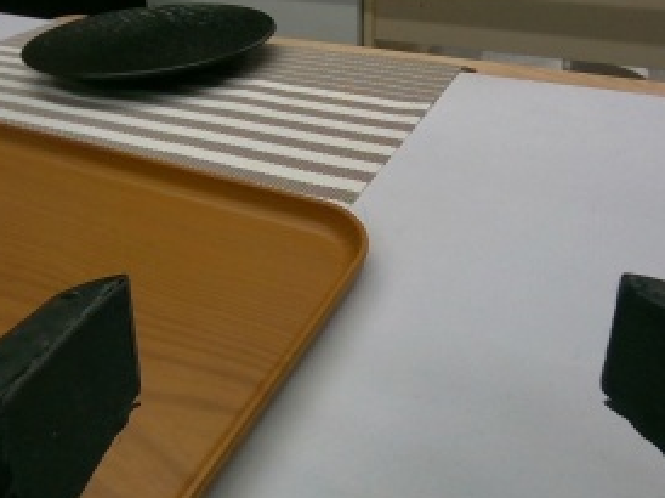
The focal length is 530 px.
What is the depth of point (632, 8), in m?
1.19
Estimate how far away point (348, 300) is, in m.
0.21
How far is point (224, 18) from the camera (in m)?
0.49
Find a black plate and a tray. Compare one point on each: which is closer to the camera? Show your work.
Black plate: pixel (129, 44), depth ≈ 46.8 cm
Tray: pixel (15, 214), depth ≈ 26.1 cm
Compare the depths: 26.1 < 46.8
Closer to the camera: tray
